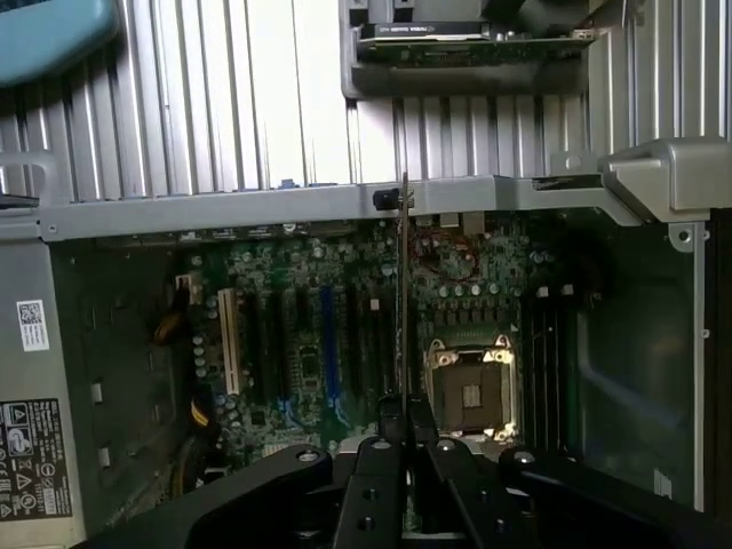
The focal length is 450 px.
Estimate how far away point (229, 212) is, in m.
0.218
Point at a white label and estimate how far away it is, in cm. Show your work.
Location: (31, 317)
Edges: (29, 301), (36, 350)
Size in the image = √((36 - 29)² + (350 - 301)²) = 49 px
True size ≈ 2.5 cm
Depth = focal length · true size / size in the image = 450 · 2.5 / 49 = 23.0 cm
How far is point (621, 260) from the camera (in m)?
0.306
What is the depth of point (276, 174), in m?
0.380
